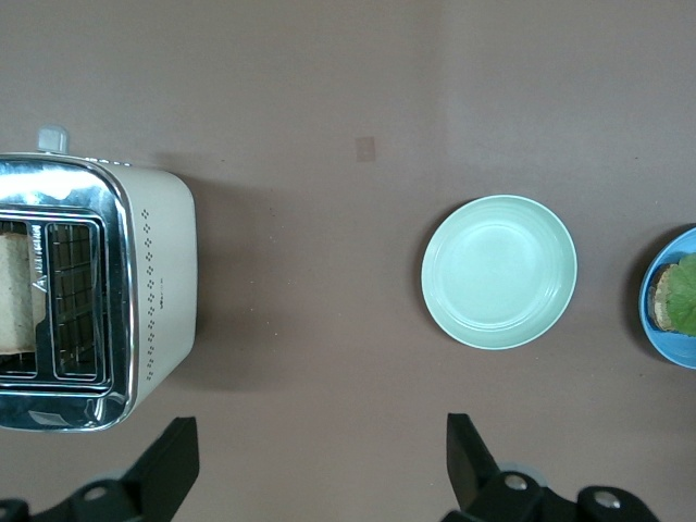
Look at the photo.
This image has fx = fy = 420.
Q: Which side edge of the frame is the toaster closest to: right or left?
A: left
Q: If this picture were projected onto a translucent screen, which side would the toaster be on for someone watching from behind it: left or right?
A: right
